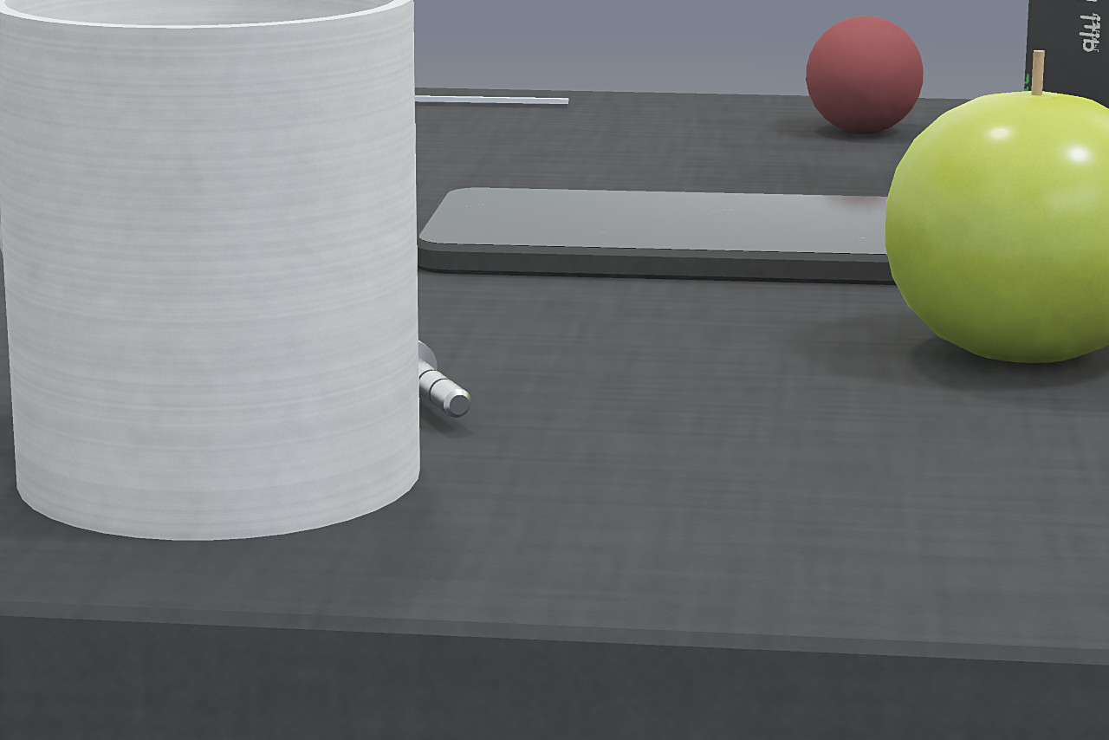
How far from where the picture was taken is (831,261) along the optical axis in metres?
0.67

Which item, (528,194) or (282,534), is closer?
(282,534)

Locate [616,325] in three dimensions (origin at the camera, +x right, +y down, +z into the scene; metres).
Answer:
(0.015, -0.011, 0.635)

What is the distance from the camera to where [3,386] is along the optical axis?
584mm

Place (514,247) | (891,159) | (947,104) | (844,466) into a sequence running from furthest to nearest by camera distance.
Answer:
(947,104) → (891,159) → (514,247) → (844,466)

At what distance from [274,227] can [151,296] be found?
2.6 centimetres

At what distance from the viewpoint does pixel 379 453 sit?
0.50 meters

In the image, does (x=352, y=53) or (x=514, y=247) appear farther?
(x=514, y=247)

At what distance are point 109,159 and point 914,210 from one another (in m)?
0.20

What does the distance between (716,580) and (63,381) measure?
0.423 ft

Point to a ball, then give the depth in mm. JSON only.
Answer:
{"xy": [865, 74], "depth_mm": 855}

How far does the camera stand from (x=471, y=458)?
0.53m

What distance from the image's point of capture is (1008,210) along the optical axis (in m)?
0.57

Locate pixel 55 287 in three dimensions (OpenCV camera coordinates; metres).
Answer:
(-0.093, -0.015, 0.480)

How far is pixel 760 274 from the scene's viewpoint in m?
0.68

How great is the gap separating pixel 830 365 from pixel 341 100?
17.2 centimetres

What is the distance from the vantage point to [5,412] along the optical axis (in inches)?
22.22

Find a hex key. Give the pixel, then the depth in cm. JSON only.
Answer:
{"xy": [492, 101], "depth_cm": 92.6}

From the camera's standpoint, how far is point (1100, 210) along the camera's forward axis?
0.57 meters
